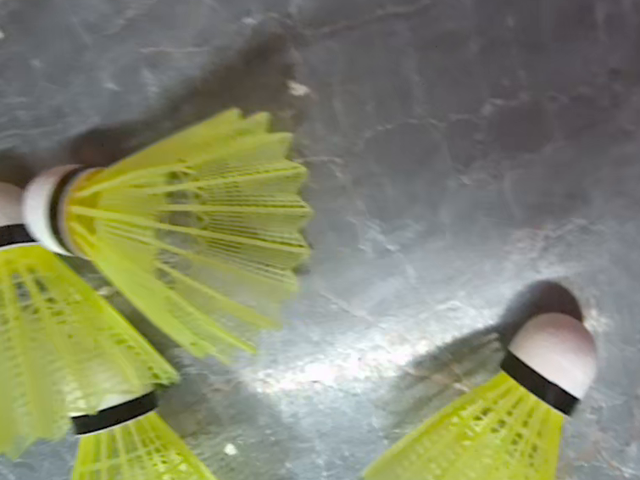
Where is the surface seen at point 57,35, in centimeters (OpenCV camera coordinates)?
(-7.8, -5.8, 20.2)

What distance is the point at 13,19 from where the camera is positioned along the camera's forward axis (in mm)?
204

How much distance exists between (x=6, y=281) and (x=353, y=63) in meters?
0.12

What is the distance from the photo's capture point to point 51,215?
186mm

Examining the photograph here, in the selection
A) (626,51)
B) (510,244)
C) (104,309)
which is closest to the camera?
(626,51)

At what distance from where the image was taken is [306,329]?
0.664 ft

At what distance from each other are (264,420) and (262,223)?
0.07 meters

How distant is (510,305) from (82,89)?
15.2 centimetres

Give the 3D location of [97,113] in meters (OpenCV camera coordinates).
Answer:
(-0.068, -0.037, 0.204)

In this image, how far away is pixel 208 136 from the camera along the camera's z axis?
18.0 centimetres

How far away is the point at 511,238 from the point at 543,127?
3.3 centimetres

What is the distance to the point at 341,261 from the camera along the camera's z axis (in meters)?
0.19

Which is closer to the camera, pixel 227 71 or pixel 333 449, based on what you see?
pixel 227 71

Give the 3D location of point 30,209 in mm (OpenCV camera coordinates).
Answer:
(-83, -7, 191)

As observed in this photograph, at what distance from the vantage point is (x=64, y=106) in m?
0.21

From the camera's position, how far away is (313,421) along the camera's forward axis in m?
0.21

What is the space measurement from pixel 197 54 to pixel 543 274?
126mm

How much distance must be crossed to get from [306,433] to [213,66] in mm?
121

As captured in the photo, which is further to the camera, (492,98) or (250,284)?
(250,284)

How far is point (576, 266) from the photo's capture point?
171mm

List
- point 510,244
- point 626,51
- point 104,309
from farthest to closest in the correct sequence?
point 104,309
point 510,244
point 626,51

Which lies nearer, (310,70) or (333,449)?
(310,70)

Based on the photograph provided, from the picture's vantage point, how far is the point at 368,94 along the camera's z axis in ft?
0.58
